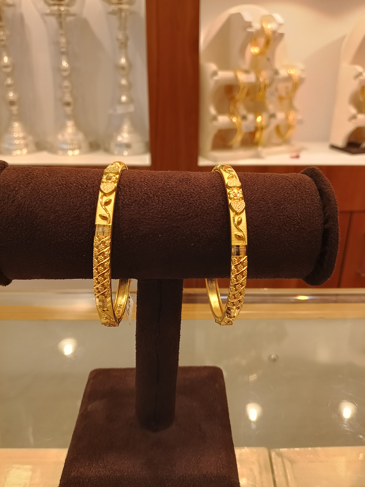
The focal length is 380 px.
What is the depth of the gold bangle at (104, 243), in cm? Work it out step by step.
Opposite edges: (109, 165), (114, 327)
Actual size ≈ 6.7 cm
Size in pixels = √((114 - 109)² + (327 - 165)²) = 162 px
Depth = focal length · actual size / size in pixels = 380 · 6.7 / 162 = 15.7 cm
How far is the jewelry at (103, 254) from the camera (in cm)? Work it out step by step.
Opposite edges: (112, 163), (111, 326)
Actual size ≈ 6.8 cm
Size in pixels = √((112 - 111)² + (326 - 163)²) = 163 px
Depth = focal length · actual size / size in pixels = 380 · 6.8 / 163 = 15.9 cm
